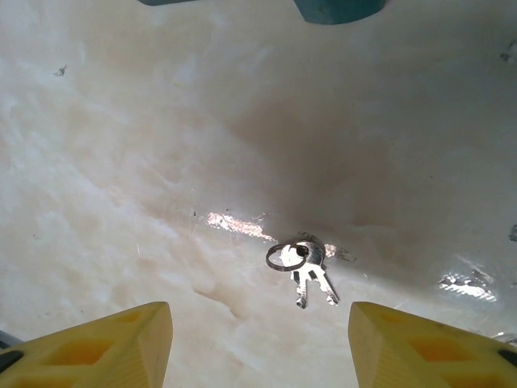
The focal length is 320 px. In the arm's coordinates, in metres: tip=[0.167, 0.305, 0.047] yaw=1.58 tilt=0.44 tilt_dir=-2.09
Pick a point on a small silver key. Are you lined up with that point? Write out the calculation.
Small silver key: at (311, 271)
Spot straight below the gripper: (296, 263)
Error right in the picture ≈ 0.006 m
Error up in the picture ≈ -0.002 m
Picture right, in the arm's axes = (cos(yaw), sin(yaw)) = (cos(1.58), sin(1.58)) = (-0.009, 1.000)
Picture up, in the arm's axes = (-sin(yaw), cos(yaw)) = (-1.000, -0.009)
Move = error right × picture right + error up × picture up = 0.006 × (-0.009, 1.000) + (-0.002) × (-1.000, -0.009) = (0.002, 0.006) m
New position = tip + move = (0.167, 0.305) + (0.002, 0.006) = (0.169, 0.311) m
Length of the move = √(0.002² + 0.006²) = 0.006 m
Lined up (within 0.02 m)? 0.006 < 0.02, so yes
